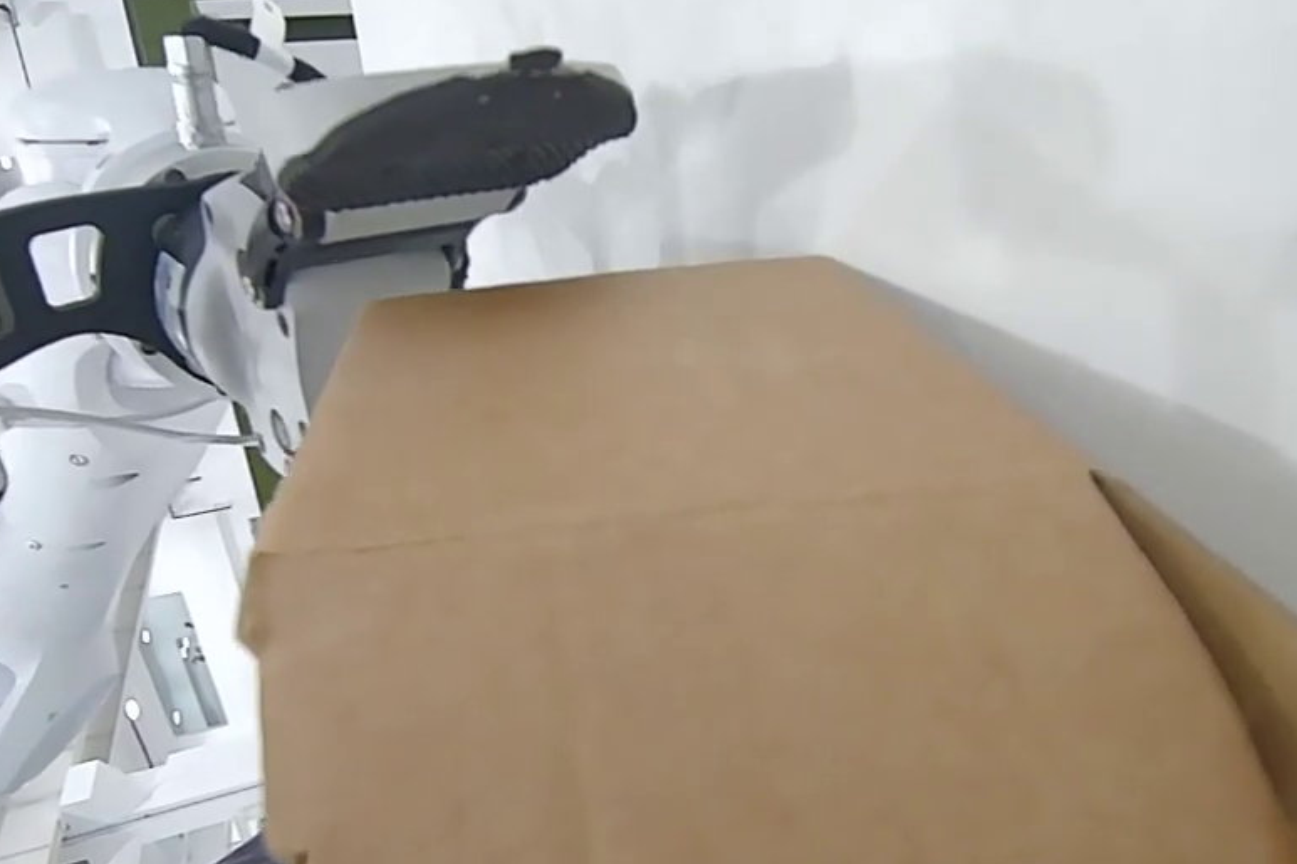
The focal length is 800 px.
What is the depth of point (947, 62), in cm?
9.9
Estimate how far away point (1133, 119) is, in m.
0.078
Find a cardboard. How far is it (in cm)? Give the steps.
Pixel: (678, 628)
Opposite edges: (261, 680), (1156, 574)
Span in the image = √((1156 − 261)² + (680 − 574)²) = 901 px
Real span ≈ 7.6 cm
Distance = focal length × real span ÷ span in the image = 800 × 7.6 ÷ 901 = 6.7 cm
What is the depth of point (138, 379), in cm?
27.3
